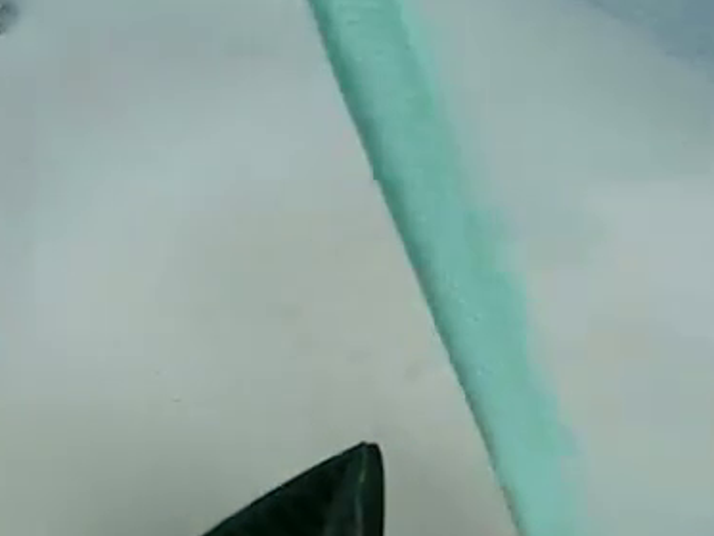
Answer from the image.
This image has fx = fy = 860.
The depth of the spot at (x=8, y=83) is 0.369 meters.
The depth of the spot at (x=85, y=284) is 0.291 meters.
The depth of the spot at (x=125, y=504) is 0.232 meters.
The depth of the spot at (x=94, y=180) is 0.331 meters.
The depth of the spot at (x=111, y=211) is 0.320 meters.
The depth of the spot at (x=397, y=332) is 0.294 meters.
